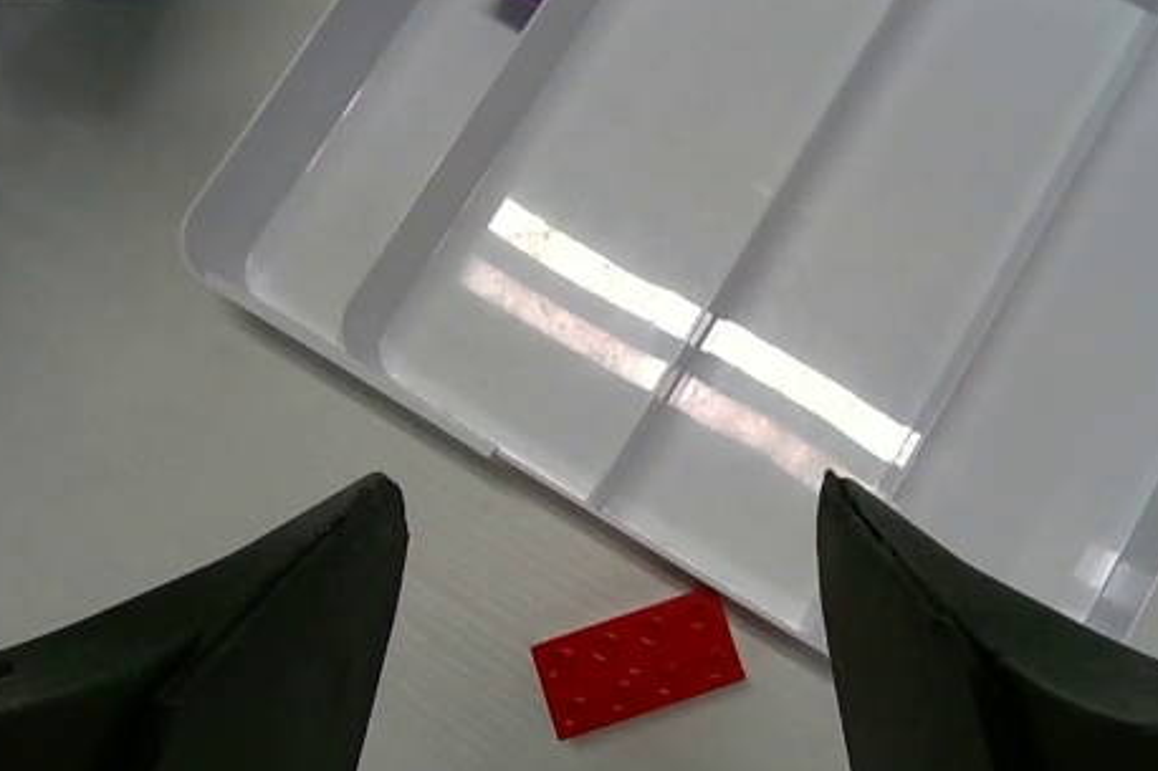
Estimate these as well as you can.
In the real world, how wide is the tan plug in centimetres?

Not visible.

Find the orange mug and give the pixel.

Not in frame.

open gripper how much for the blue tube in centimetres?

Not in this picture.

